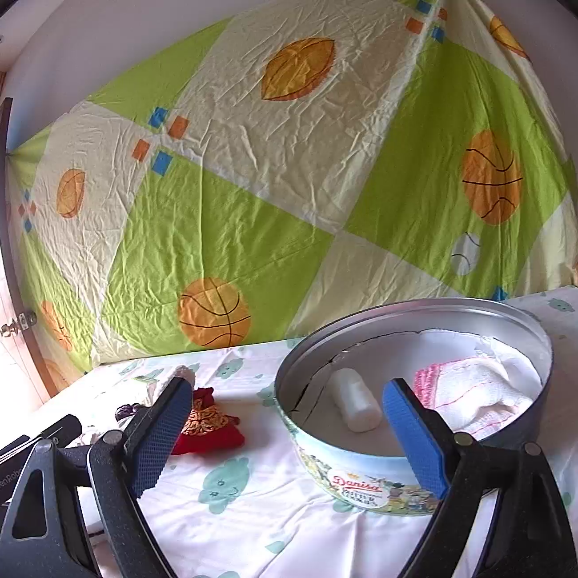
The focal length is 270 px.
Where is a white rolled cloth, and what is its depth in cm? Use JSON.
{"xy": [355, 407], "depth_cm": 22.2}
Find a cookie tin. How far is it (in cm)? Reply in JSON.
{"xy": [373, 480], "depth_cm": 13.2}
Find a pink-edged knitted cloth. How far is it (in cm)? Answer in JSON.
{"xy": [466, 396], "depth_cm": 17.5}
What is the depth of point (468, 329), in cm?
30.1
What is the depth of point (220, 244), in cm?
43.5
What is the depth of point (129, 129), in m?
0.39
